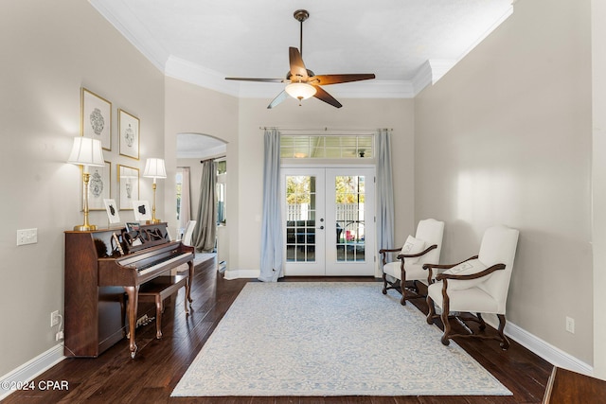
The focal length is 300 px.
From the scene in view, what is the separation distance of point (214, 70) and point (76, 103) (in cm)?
254

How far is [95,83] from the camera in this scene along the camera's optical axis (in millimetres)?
3025

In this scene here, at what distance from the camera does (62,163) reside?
103 inches

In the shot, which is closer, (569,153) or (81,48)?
(569,153)

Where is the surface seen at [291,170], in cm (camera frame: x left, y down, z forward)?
(22, -58, 552)

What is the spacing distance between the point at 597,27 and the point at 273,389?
283 centimetres

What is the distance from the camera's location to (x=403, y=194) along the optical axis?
5477mm

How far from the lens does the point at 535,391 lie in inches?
83.3

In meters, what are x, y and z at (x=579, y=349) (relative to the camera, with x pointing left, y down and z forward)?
(-2.12, 1.14, 2.28)

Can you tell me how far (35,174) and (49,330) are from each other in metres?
1.30

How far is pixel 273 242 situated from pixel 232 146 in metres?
1.89

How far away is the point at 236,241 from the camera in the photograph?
5402 millimetres

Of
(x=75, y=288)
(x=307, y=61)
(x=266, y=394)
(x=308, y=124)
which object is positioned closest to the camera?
(x=266, y=394)

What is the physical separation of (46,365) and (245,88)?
182 inches

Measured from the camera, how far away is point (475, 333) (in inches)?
119

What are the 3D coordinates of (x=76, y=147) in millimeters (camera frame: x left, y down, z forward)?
(1937, -469, 2535)

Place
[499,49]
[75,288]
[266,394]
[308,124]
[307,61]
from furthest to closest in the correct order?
[308,124] > [307,61] > [499,49] > [75,288] > [266,394]

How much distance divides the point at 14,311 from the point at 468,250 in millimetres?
4449

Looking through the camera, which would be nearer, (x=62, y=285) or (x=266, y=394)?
(x=266, y=394)

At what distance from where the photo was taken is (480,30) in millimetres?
3746

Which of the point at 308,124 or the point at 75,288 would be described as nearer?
the point at 75,288

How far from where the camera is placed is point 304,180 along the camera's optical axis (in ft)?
18.2

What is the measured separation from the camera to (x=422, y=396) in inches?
81.7
